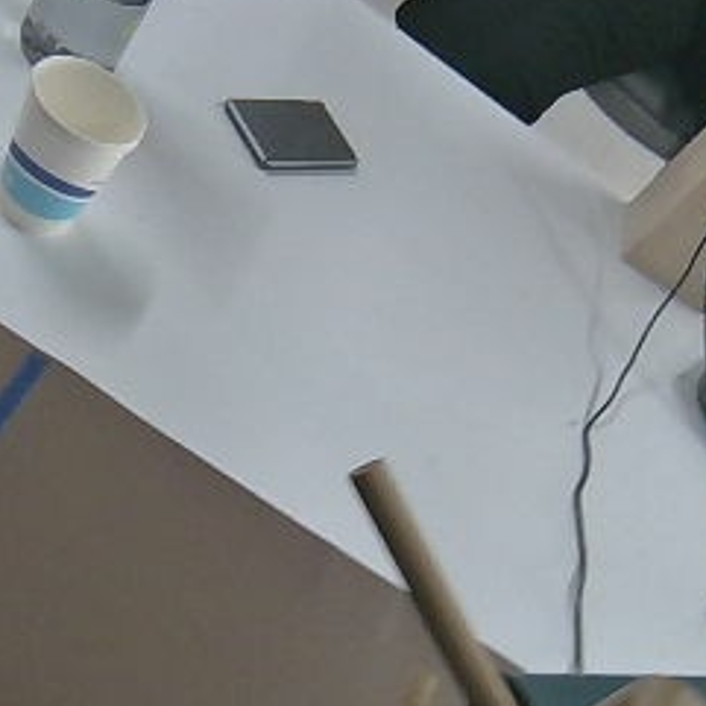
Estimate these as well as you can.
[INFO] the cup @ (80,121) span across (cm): 6.1
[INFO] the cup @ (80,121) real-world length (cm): 10.3
